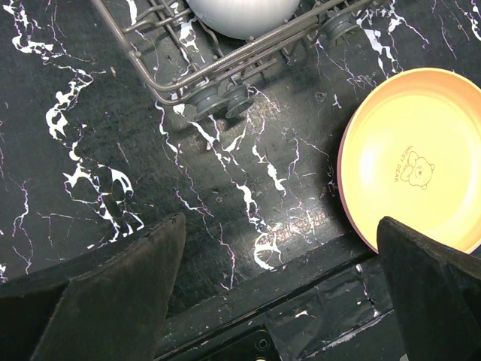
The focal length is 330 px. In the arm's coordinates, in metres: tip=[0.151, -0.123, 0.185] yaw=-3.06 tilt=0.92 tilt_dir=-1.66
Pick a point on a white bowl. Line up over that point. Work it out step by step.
White bowl: at (243, 19)
Going straight down, the gripper lands at: (243, 206)
Gap right in the picture ≈ -0.007 m
Gap up in the picture ≈ 0.162 m
Picture right, in the arm's axes = (cos(yaw), sin(yaw)) = (cos(-3.06), sin(-3.06)) = (-0.997, -0.082)
Picture up, in the arm's axes = (-sin(yaw), cos(yaw)) = (0.082, -0.997)
Move = gap right × picture right + gap up × picture up = -0.007 × (-0.997, -0.082) + 0.162 × (0.082, -0.997) = (0.020, -0.161) m
Target = tip + move = (0.151, -0.123) + (0.020, -0.161) = (0.171, -0.284) m
Distance to move = √(0.020² + (-0.161)²) = 0.162 m
Lined up to begin with (within 0.02 m)? 0.162 ≥ 0.02, so no
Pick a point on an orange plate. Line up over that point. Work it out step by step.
Orange plate: at (425, 165)
Going straight down, the gripper lands at: (243, 206)
Gap right in the picture ≈ 0.192 m
Gap up in the picture ≈ 0.044 m
Picture right, in the arm's axes = (cos(yaw), sin(yaw)) = (cos(-3.06), sin(-3.06)) = (-0.997, -0.082)
Picture up, in the arm's axes = (-sin(yaw), cos(yaw)) = (0.082, -0.997)
Move = gap right × picture right + gap up × picture up = 0.192 × (-0.997, -0.082) + 0.044 × (0.082, -0.997) = (-0.188, -0.060) m
Target = tip + move = (0.151, -0.123) + (-0.188, -0.060) = (-0.037, -0.183) m
Distance to move = √((-0.188)² + (-0.060)²) = 0.197 m
Lined up to begin with (within 0.02 m)? 0.197 ≥ 0.02, so no
